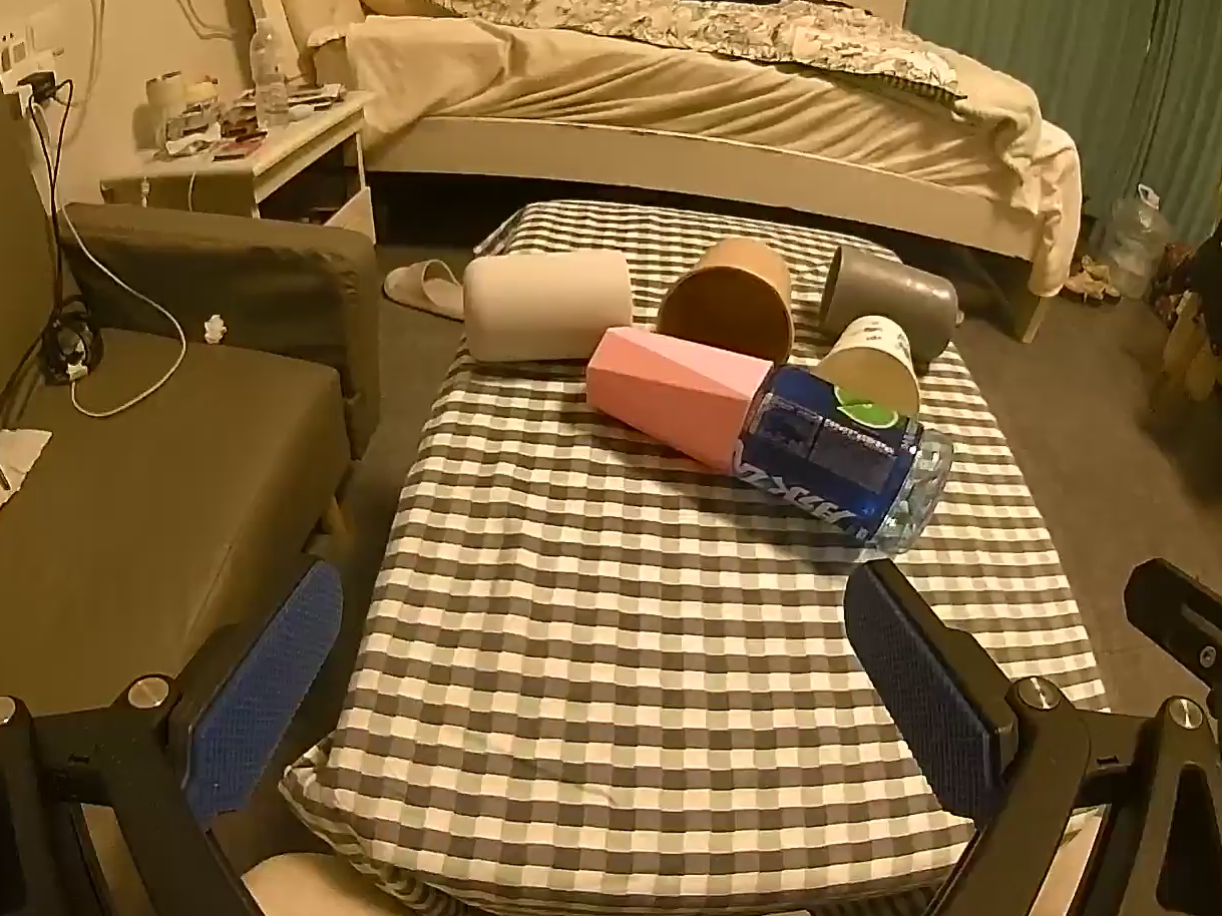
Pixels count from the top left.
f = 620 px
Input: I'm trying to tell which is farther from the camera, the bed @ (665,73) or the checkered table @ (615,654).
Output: the bed
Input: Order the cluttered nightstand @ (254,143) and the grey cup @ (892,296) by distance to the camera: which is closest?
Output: the grey cup
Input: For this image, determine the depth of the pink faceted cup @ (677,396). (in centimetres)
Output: about 32.2 cm
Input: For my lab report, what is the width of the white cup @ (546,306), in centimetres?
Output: about 6.8 cm
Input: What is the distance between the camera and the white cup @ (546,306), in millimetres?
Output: about 367 mm
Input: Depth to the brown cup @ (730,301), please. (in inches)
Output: about 14.7 in
